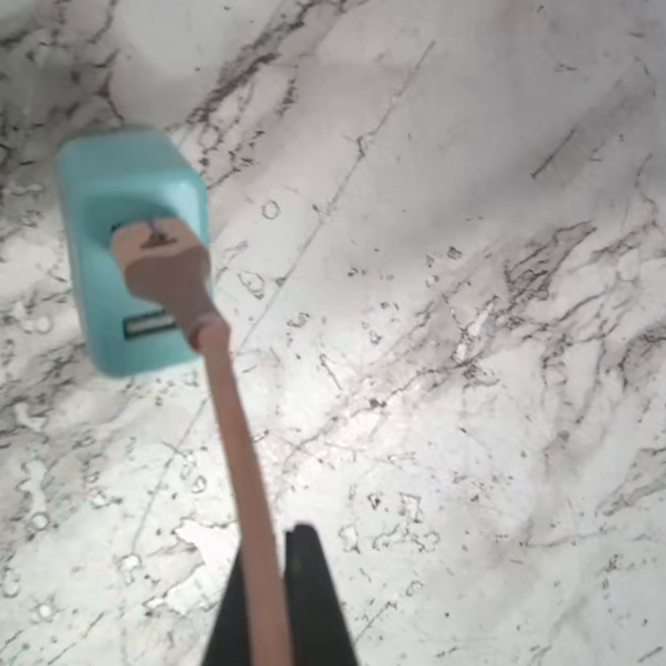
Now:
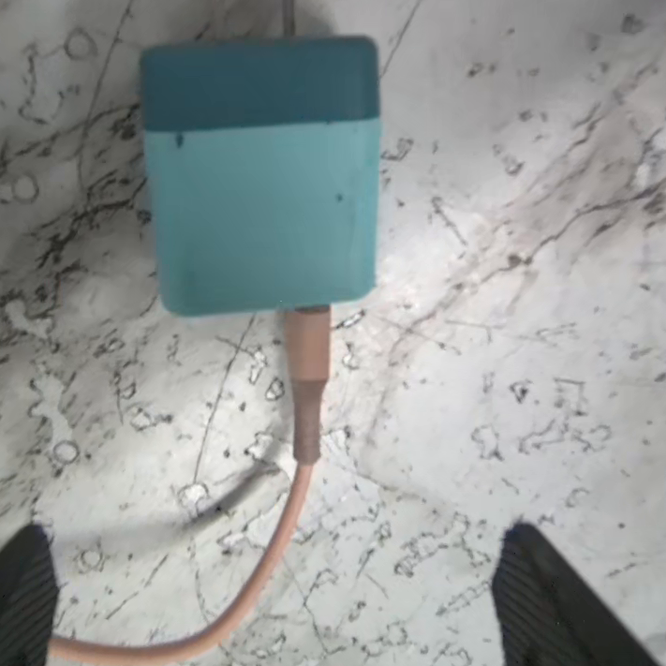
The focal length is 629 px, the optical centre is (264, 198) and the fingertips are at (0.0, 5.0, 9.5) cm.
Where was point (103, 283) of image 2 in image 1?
[87, 395]
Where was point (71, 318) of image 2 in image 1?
[60, 418]
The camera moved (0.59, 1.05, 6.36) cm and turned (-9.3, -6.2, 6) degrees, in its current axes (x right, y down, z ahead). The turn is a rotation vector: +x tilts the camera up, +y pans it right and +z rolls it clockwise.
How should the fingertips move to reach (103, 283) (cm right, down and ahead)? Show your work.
In image 1: (87, 395)
Lens distortion: small
Corrected for the turn = (87, 395) rotated by (9.3, 6.2, -6) degrees = (179, 297)
Disparity in x = 179 - 103 = 76 px
Pixels from centre = 179 - 264 = -85 px
Depth = (focal length * move right - pixels from centre * move ahead) / disparity = (629 * 0.59 - (-85) * 6.36) / 76 = (371.11 - (-540.6)) / 76 = 911.71 / 76 = 12.0 cm
Right of the camera = (x - centre x) * depth / focal length = (103 - 264) * 12.0 / 629 = -3.1 cm
Down from the camera = (y - centre y) * depth / focal length = (283 - 198) * 12.0 / 629 = 1.6 cm
From the fingertips = (right, down, depth) - fingertips = (-3.1, 1.6, 12.0) - (0.0, 5.0, 9.5) = (-3.1, -3.4, 2.5) cm
Would closing now pinch that exact spot? no
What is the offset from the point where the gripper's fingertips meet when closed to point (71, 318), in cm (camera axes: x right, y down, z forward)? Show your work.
In image 1: (60, 418)
Lens distortion: small
Corrected for the turn = (60, 418) rotated by (9.3, 6.2, -6) degrees = (157, 320)
Disparity in x = 157 - 71 = 86 px
Pixels from centre = 157 - 264 = -107 px
Depth = (focal length * move right - pixels from centre * move ahead) / disparity = (629 * 0.59 - (-107) * 6.36) / 86 = (371.11 - (-680.52)) / 86 = 1051.63 / 86 = 12.2 cm
Right of the camera = (x - centre x) * depth / focal length = (71 - 264) * 12.2 / 629 = -3.7 cm
Down from the camera = (y - centre y) * depth / focal length = (318 - 198) * 12.2 / 629 = 2.3 cm
From the fingertips = (right, down, depth) - fingertips = (-3.7, 2.3, 12.2) - (0.0, 5.0, 9.5) = (-3.7, -2.7, 2.7) cm
Would closing now pinch that exact spot? no
